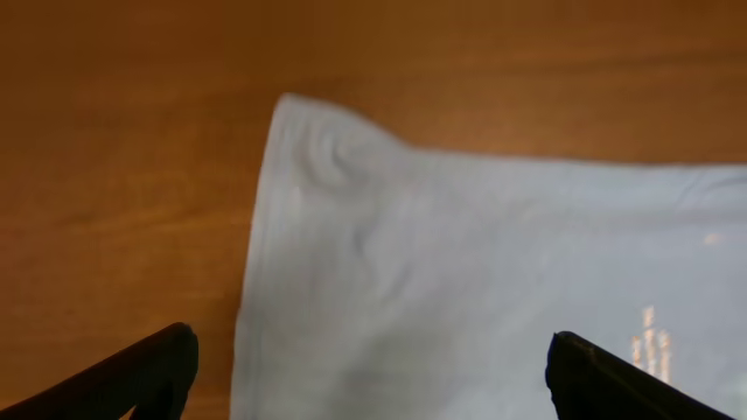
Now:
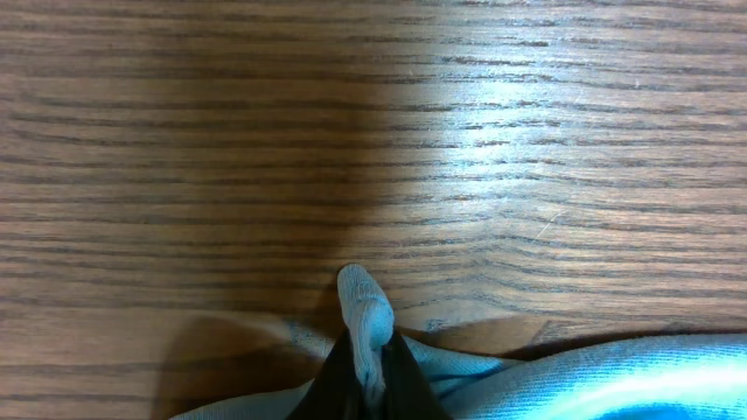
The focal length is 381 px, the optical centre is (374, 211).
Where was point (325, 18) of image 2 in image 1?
[328, 89]
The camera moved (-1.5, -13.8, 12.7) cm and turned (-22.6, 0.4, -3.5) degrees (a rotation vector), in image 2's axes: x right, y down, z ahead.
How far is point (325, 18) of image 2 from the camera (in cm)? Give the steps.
Match in image 1: (328, 89)
Lens distortion: small
Without the rotation = (328, 89) rotated by (22.6, -0.4, 3.5) degrees = (328, -117)
Parallax in y = -117 - 18 = -135 px
Pixels from centre = -117 - 211 = -328 px
Depth = (focal length * move down - pixels from centre * move ahead) / parallax = (381 * (-13.8) - (-328) * 12.7) / (-135) = (-5257.8 - (-4165.6)) / (-135) = -1092.2 / (-135) = 8.1 cm
